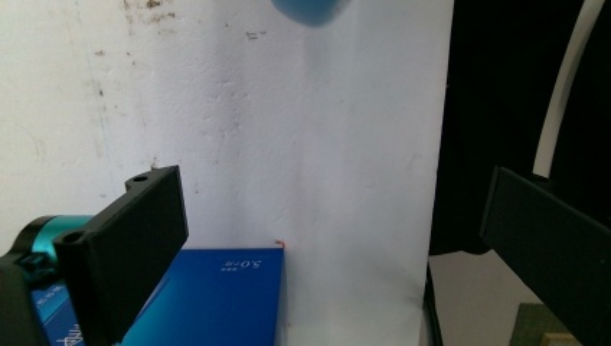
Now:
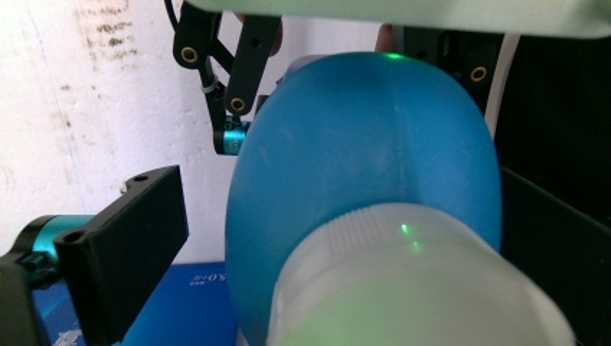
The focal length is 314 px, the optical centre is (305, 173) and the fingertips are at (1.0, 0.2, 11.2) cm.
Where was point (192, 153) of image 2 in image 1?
[228, 128]
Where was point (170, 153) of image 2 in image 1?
[205, 127]
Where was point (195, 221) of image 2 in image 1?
[227, 204]
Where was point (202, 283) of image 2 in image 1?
[234, 269]
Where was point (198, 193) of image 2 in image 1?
[232, 172]
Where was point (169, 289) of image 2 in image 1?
[199, 274]
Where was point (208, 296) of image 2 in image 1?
[241, 284]
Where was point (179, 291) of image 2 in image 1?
[209, 278]
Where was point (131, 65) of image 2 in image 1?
[169, 30]
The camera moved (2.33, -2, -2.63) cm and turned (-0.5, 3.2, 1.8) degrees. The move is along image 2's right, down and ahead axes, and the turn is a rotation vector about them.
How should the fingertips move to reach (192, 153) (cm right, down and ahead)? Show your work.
Match in image 1: (228, 128)
Lens distortion: small
With the camera's turn undone = (228, 128) rotated by (0.5, -3.2, -1.8) degrees = (208, 127)
Shift in y = 127 - 153 = -26 px
Pixels from centre = 127 - 173 = -46 px
Depth = (focal length * move down - pixels from centre * move ahead) / shift = (314 * (-2) - (-46) * (-2.63)) / (-26) = (-628 - 120.98) / (-26) = -748.98 / (-26) = 28.8 cm
Right of the camera = (x - centre x) * depth / focal length = (192 - 305) * 28.8 / 314 = -10.4 cm
Down from the camera = (y - centre y) * depth / focal length = (153 - 173) * 28.8 / 314 = -1.8 cm
Offset = (right, down, depth) - fingertips = (-10.4, -1.8, 28.8) - (1.0, 0.2, 11.2) = (-11.4, -2.0, 17.6) cm
Between the fingers? no
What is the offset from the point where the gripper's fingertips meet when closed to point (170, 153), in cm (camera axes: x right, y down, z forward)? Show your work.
Match in image 1: (205, 127)
Lens distortion: small
With the camera's turn undone = (205, 127) rotated by (0.5, -3.2, -1.8) degrees = (184, 127)
Shift in y = 127 - 153 = -26 px
Pixels from centre = 127 - 173 = -46 px
Depth = (focal length * move down - pixels from centre * move ahead) / shift = (314 * (-2) - (-46) * (-2.63)) / (-26) = (-628 - 120.98) / (-26) = -748.98 / (-26) = 28.8 cm
Right of the camera = (x - centre x) * depth / focal length = (170 - 305) * 28.8 / 314 = -12.4 cm
Down from the camera = (y - centre y) * depth / focal length = (153 - 173) * 28.8 / 314 = -1.8 cm
Offset = (right, down, depth) - fingertips = (-12.4, -1.8, 28.8) - (1.0, 0.2, 11.2) = (-13.4, -2.0, 17.6) cm
Between the fingers? no
